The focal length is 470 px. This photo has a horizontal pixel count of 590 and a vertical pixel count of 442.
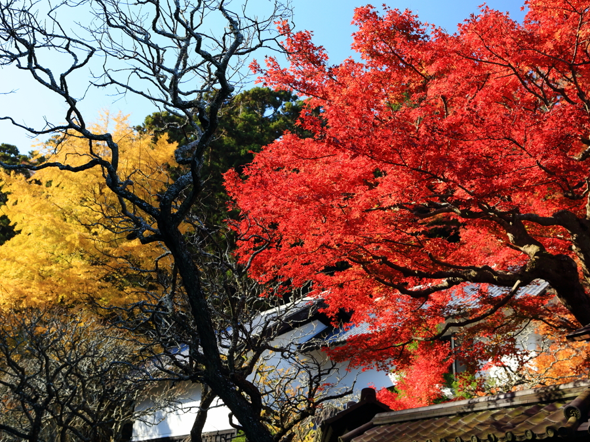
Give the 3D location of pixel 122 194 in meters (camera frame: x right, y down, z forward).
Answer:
(-2.10, -0.33, 5.80)

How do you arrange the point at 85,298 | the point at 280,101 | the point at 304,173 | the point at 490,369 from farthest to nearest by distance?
the point at 280,101 → the point at 85,298 → the point at 490,369 → the point at 304,173

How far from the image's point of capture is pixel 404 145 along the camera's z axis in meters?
7.12

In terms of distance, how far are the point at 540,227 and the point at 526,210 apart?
3.35 ft

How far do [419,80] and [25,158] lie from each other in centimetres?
2438

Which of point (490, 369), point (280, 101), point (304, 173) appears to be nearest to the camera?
point (304, 173)

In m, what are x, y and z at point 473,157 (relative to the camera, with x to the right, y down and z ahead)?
(2.57, -0.92, 6.77)

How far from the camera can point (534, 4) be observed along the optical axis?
9.17 meters

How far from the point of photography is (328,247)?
8329mm

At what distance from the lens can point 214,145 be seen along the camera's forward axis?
24162 millimetres

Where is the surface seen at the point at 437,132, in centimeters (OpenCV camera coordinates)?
(223, -139, 738)

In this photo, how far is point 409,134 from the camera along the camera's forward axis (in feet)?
24.1

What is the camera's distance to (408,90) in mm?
10686

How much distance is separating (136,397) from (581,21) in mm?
13066

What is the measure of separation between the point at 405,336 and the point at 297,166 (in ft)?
13.0

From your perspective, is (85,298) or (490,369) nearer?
(490,369)

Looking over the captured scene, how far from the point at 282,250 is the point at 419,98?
181 inches

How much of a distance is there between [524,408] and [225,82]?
4904 millimetres

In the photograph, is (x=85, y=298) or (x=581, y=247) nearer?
(x=581, y=247)

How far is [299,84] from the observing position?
1003cm

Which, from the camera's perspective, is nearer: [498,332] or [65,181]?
[498,332]

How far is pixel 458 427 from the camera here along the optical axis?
185 inches

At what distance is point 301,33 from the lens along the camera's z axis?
10.0 meters
